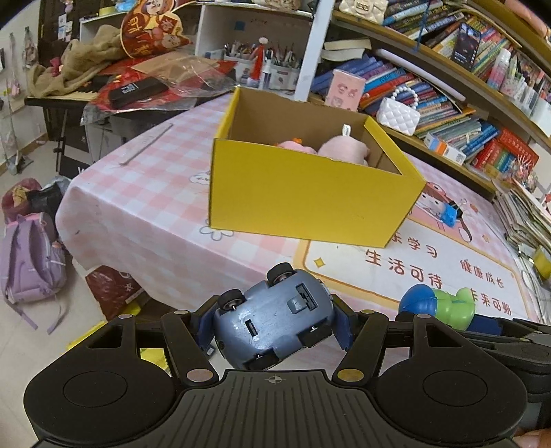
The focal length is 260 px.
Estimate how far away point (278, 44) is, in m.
0.79
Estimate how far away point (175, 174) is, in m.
0.36
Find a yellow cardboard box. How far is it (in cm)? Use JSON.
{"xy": [267, 189], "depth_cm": 26.0}
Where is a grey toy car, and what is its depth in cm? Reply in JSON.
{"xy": [286, 313], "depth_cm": 11.1}
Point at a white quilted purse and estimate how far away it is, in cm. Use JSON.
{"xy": [395, 115], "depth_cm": 62.7}
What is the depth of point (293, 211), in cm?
28.4
